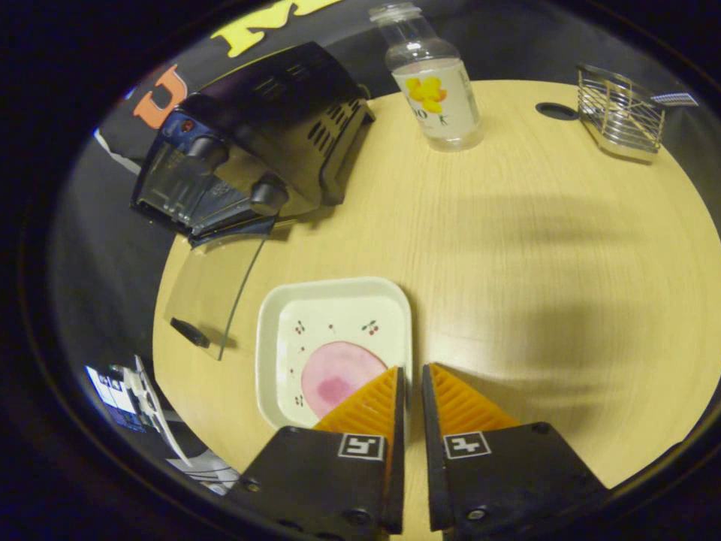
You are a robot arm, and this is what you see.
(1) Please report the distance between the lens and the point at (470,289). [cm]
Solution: 14.4 cm.
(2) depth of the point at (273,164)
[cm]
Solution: 16.5 cm.
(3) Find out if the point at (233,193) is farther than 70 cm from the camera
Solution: No.
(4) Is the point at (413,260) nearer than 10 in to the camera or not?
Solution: Yes.
